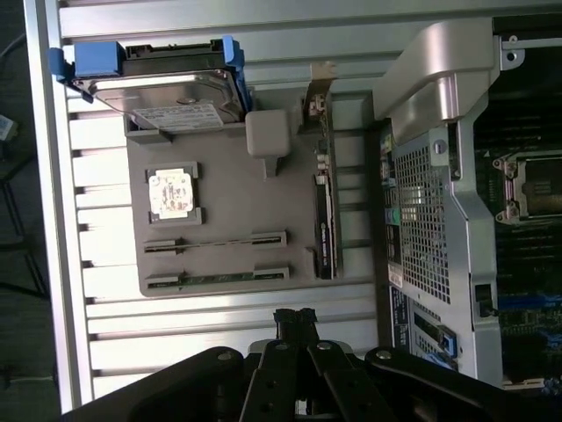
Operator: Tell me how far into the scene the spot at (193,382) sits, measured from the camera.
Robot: It's 3.5 inches away.
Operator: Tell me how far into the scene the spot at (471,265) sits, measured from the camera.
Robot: It's 8.0 inches away.
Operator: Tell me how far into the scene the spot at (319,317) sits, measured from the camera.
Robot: It's 14.7 inches away.
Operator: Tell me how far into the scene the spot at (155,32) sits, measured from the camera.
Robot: It's 14.5 inches away.
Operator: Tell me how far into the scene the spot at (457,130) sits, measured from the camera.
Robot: It's 8.6 inches away.
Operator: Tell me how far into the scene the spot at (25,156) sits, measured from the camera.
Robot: It's 46.7 inches away.
